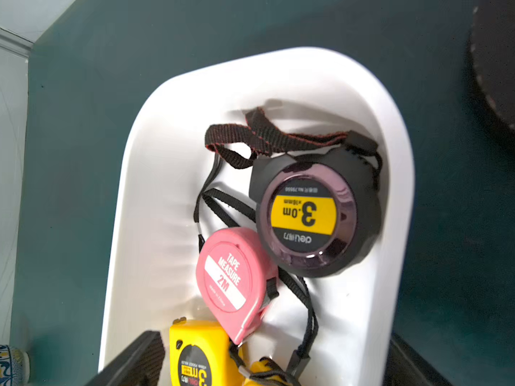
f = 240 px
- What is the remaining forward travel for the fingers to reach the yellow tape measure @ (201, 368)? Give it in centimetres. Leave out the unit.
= 4
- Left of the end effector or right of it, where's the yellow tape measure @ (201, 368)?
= left
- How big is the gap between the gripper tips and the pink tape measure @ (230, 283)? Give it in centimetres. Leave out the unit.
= 6
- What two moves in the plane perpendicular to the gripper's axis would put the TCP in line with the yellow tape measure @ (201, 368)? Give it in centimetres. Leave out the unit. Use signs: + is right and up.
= (-4, -7)
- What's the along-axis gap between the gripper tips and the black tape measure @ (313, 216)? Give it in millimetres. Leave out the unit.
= 38
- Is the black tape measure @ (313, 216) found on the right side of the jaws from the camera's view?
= Yes.
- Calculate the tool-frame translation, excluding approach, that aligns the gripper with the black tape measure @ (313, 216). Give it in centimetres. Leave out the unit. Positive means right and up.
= (2, 4)
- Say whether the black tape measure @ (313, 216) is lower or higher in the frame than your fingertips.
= Higher.
